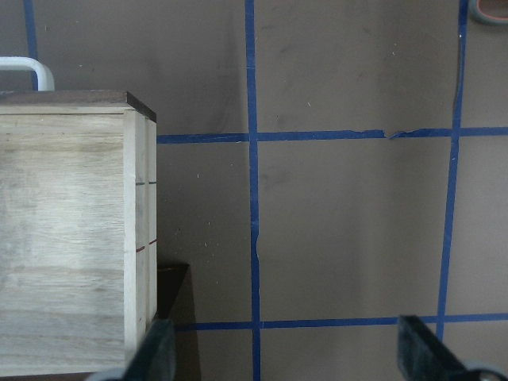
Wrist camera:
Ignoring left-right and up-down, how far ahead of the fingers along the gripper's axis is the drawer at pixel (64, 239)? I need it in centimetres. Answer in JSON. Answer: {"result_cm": 16.7}
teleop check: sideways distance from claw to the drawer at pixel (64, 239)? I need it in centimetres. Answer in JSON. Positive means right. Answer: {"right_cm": -18.4}
